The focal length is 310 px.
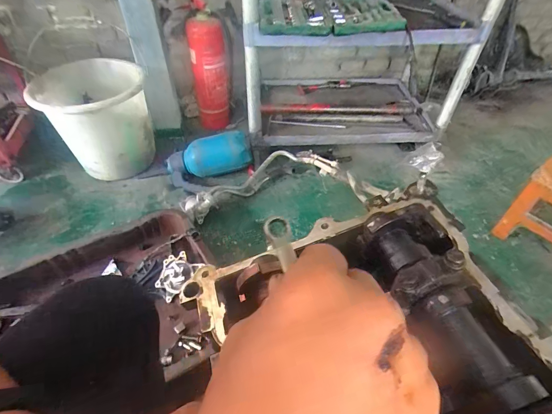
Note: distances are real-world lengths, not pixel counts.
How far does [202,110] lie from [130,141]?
0.38 m

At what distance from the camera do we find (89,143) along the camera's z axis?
93.1cm

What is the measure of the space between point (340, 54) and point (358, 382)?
5.092 ft

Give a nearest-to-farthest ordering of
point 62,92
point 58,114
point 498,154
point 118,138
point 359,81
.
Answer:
point 58,114 < point 118,138 < point 62,92 < point 498,154 < point 359,81

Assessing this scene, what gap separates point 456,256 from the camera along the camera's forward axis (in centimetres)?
19.0

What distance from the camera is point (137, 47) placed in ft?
3.12

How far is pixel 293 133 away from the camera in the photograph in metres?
1.11

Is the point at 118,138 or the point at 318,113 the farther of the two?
the point at 318,113

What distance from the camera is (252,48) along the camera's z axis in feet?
2.84

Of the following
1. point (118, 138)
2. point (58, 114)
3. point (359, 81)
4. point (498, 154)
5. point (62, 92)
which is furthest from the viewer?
point (359, 81)

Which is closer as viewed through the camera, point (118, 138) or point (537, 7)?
point (118, 138)

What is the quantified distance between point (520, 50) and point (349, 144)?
0.96 metres

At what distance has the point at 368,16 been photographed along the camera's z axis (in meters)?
0.87

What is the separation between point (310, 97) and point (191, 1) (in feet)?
1.85

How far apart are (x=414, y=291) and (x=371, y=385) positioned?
0.11 m

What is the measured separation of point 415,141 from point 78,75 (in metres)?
1.17

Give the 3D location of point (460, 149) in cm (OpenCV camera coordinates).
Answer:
(68.6, -21.4, 116.8)

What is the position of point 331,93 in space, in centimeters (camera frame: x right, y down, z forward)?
(23.5, -48.5, 133.5)

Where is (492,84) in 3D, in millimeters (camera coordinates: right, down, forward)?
(930, -527, 1345)

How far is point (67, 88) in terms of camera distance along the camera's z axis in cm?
102.3

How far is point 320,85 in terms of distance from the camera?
132.7 centimetres

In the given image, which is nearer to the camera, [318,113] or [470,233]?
[470,233]

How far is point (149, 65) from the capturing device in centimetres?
101.0
